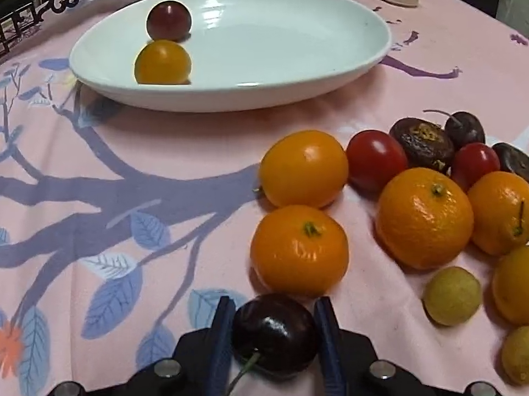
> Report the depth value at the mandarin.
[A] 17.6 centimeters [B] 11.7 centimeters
[B] 11.7 centimeters
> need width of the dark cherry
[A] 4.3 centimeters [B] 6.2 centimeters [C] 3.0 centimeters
[C] 3.0 centimeters
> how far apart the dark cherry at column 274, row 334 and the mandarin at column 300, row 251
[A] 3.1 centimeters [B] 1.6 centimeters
[A] 3.1 centimeters
